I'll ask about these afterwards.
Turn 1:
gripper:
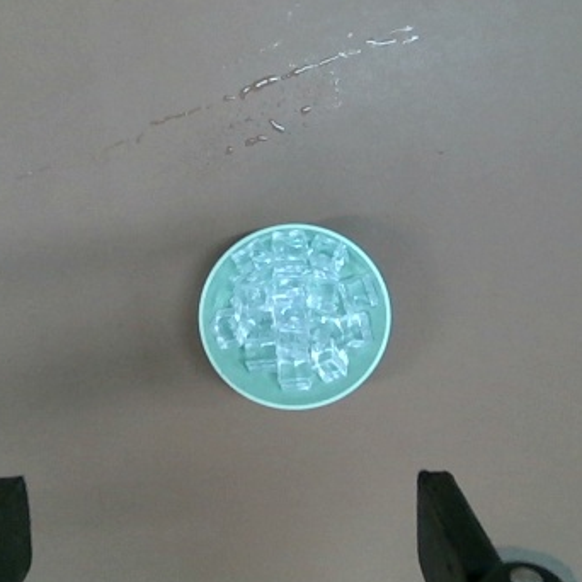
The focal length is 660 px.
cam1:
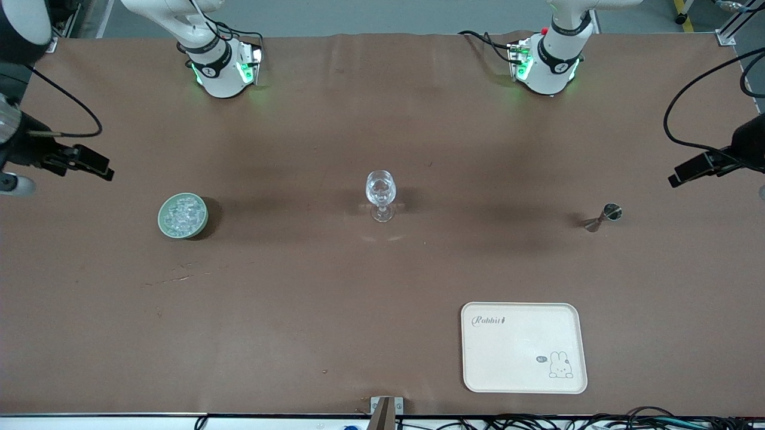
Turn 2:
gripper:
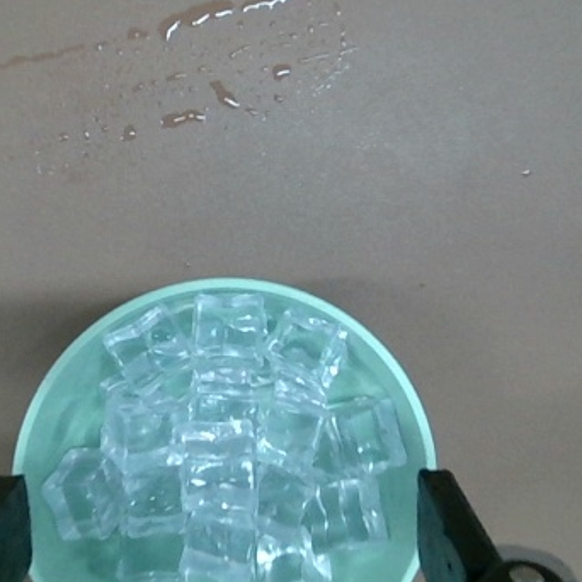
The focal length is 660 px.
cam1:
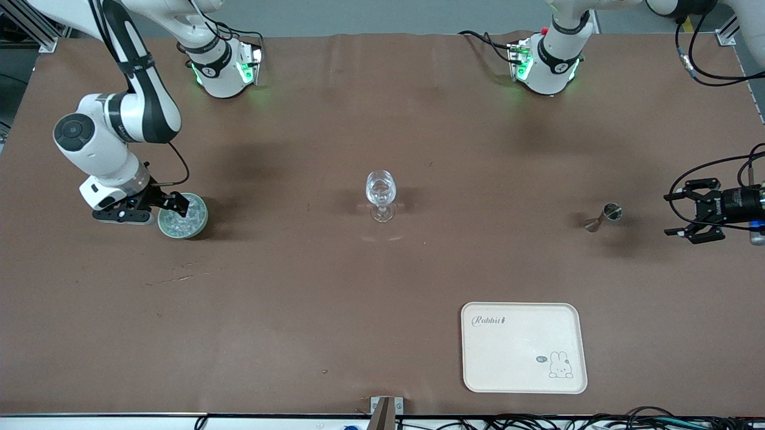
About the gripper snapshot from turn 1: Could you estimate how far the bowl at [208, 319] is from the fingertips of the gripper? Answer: 30.5 cm.
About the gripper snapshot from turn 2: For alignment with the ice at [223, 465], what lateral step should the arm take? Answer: 0.3 cm left.
